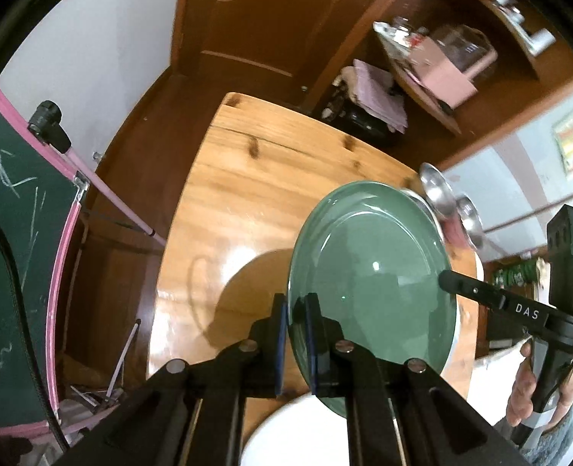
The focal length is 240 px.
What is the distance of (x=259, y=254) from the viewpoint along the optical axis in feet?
0.91

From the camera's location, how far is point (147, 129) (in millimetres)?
938

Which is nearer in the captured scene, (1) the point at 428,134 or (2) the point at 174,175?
(1) the point at 428,134

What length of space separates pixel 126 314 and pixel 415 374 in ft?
3.17

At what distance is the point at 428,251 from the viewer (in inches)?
7.21

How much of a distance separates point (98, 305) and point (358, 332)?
972 millimetres

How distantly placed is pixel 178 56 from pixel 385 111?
1165 mm

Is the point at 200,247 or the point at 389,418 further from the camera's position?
the point at 200,247

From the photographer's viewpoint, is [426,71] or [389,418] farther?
[426,71]

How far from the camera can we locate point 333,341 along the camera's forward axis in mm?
78

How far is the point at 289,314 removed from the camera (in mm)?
110

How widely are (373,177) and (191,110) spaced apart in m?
1.09

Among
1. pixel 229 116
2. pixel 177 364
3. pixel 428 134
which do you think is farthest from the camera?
pixel 428 134

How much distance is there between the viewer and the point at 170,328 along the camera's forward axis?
216 mm

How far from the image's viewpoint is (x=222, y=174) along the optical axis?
11.36 inches

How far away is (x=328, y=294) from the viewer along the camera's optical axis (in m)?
0.15

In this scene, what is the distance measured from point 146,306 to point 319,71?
1.39m

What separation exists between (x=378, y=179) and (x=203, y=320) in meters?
0.36

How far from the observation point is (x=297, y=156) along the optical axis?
1.109 feet

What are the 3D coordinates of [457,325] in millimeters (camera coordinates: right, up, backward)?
(323, -172, -330)

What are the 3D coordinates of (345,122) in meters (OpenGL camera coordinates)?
(0.247, 0.469, -0.896)

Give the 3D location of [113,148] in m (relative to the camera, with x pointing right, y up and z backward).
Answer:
(-0.790, 0.394, -0.804)

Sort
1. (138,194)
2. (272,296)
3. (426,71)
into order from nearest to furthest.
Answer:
(272,296)
(426,71)
(138,194)
